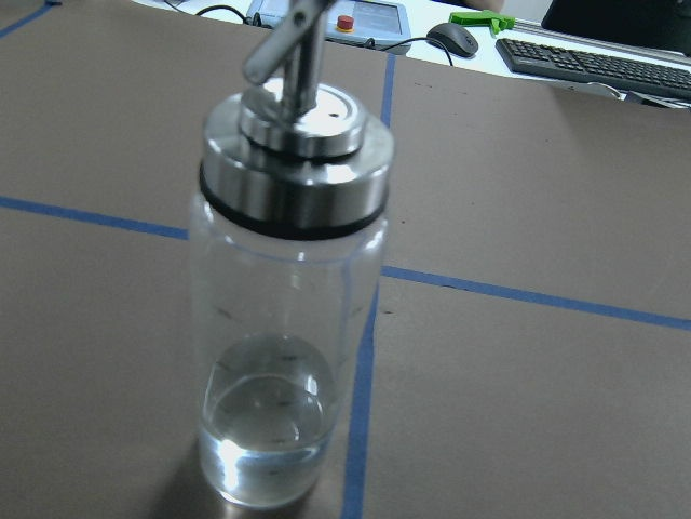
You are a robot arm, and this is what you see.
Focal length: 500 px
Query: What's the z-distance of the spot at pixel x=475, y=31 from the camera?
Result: Looks like 109.3 cm.
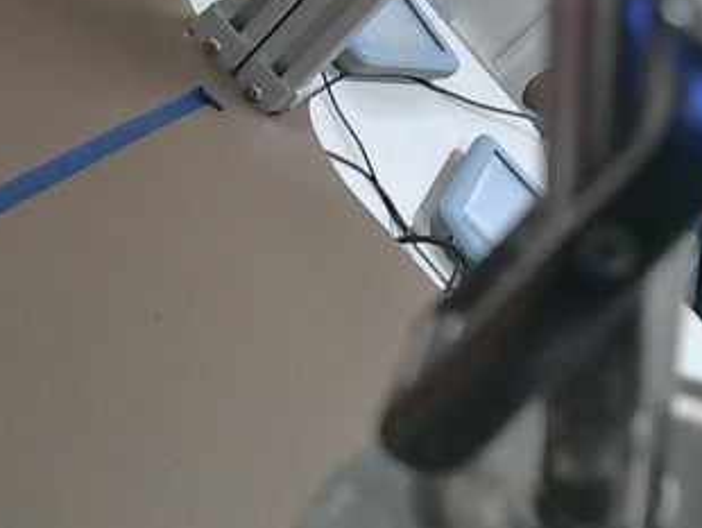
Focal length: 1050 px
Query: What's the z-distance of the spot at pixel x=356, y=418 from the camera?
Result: Looks like 51.4 cm.
